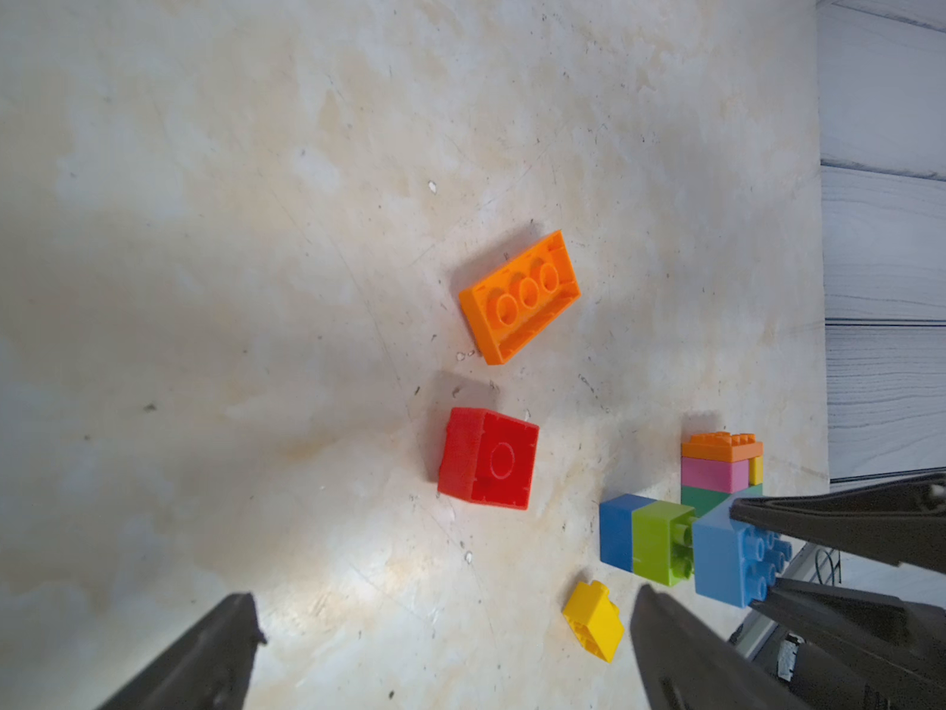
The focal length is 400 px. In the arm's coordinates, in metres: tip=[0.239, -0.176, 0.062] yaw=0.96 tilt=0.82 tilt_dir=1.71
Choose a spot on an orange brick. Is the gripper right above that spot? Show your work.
Orange brick: at (527, 291)
Going straight down, the gripper lands at: (344, 545)
Gap right in the image ≈ 0.081 m
Gap up in the image ≈ 0.091 m
Image right, in the arm's axes = (cos(yaw), sin(yaw)) = (cos(0.96), sin(0.96)) = (0.574, 0.819)
Image up, in the arm's axes = (-sin(yaw), cos(yaw)) = (-0.819, 0.574)
Move = gap right × image right + gap up × image up = 0.081 × (0.574, 0.819) + 0.091 × (-0.819, 0.574) = (-0.028, 0.119) m
New position = tip + move = (0.239, -0.176) + (-0.028, 0.119) = (0.211, -0.057) m
Length of the move = √((-0.028)² + 0.119²) = 0.122 m
Lined up (within 0.02 m)? 0.122 ≥ 0.02, so no
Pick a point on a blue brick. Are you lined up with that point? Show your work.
Blue brick: at (741, 555)
Going straight down, the gripper lands at: (344, 545)
Gap right in the image ≈ 0.151 m
Gap up in the image ≈ -0.017 m
Image right, in the arm's axes = (cos(yaw), sin(yaw)) = (cos(0.96), sin(0.96)) = (0.574, 0.819)
Image up, in the arm's axes = (-sin(yaw), cos(yaw)) = (-0.819, 0.574)
Move = gap right × image right + gap up × image up = 0.151 × (0.574, 0.819) + (-0.017) × (-0.819, 0.574) = (0.101, 0.114) m
New position = tip + move = (0.239, -0.176) + (0.101, 0.114) = (0.340, -0.062) m
Length of the move = √(0.101² + 0.114²) = 0.152 m
Lined up (within 0.02 m)? 0.152 ≥ 0.02, so no
